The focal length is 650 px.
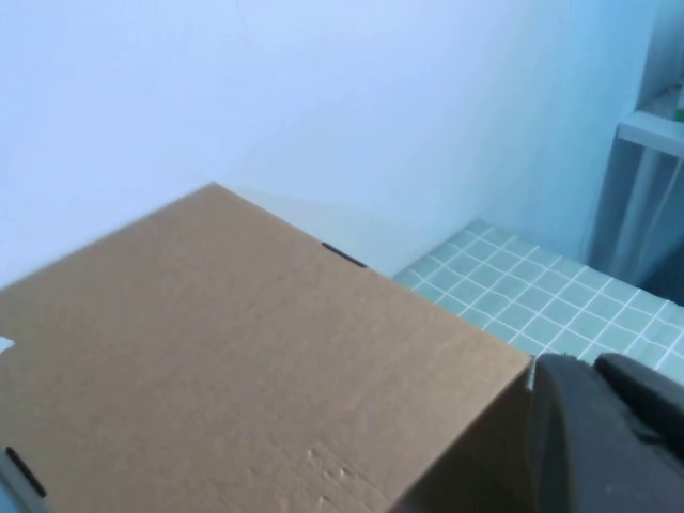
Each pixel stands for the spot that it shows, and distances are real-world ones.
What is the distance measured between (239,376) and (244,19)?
12.16 inches

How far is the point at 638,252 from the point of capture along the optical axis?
1.557 meters

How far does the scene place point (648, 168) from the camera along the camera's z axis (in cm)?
142.2

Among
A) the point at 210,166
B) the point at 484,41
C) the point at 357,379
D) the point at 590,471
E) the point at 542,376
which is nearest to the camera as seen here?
the point at 590,471

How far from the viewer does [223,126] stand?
0.592 m

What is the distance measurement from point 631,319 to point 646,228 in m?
0.738

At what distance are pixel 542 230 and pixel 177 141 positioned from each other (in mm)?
863

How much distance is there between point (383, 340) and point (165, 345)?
151 mm

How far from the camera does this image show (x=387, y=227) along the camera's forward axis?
2.851 feet

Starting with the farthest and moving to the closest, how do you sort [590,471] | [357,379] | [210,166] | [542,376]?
[210,166] > [357,379] > [542,376] > [590,471]

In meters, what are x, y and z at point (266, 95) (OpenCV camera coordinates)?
(-0.072, -0.157, 0.611)

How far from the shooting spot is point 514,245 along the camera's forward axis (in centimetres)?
101.4

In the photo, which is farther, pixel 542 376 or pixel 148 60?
pixel 148 60

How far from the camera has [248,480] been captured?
368mm

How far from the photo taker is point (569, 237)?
1367mm

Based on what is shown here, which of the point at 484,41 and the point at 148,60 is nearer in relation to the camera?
the point at 148,60

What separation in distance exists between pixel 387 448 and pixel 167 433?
5.21 inches

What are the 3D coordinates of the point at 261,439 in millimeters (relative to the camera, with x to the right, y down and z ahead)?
(-49, 105, 388)

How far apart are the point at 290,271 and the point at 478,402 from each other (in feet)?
0.596

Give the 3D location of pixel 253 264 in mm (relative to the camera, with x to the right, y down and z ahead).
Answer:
(-72, 1, 519)

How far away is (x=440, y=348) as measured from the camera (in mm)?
441

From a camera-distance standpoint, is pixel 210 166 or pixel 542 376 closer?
pixel 542 376

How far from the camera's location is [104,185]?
531mm
